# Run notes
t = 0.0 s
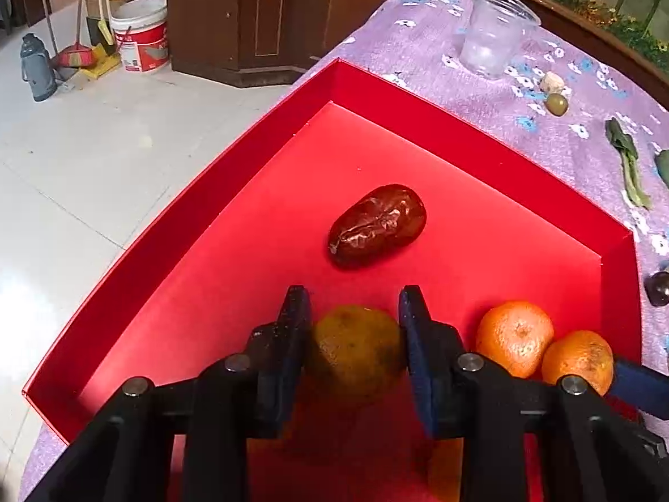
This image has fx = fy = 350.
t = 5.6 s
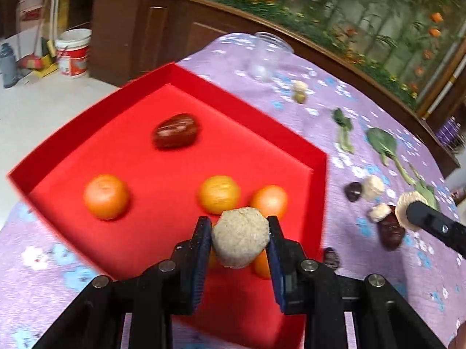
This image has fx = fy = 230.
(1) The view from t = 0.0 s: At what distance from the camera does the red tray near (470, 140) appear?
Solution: I'd say 20.3 cm.
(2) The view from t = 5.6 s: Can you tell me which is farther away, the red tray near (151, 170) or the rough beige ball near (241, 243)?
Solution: I think the red tray.
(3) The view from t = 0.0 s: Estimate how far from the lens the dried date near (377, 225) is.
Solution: The camera is 14.5 cm from the dried date near (377, 225).
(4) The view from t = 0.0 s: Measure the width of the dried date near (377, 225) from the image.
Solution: 2.8 cm wide.
